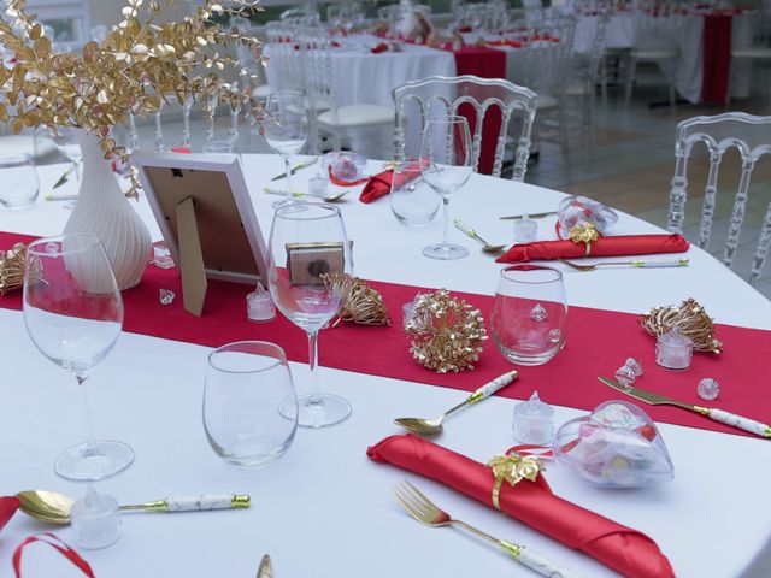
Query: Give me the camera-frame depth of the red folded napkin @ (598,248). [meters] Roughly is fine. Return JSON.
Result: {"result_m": 1.58}
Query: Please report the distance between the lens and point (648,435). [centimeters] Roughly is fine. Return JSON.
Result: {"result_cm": 113}
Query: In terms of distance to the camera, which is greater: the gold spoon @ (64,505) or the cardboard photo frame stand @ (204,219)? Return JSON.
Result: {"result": "cardboard photo frame stand"}
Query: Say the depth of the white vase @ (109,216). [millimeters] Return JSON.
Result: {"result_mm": 1455}
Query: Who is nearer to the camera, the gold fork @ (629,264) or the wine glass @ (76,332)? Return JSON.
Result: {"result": "wine glass"}
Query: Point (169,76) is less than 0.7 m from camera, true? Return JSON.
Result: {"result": false}
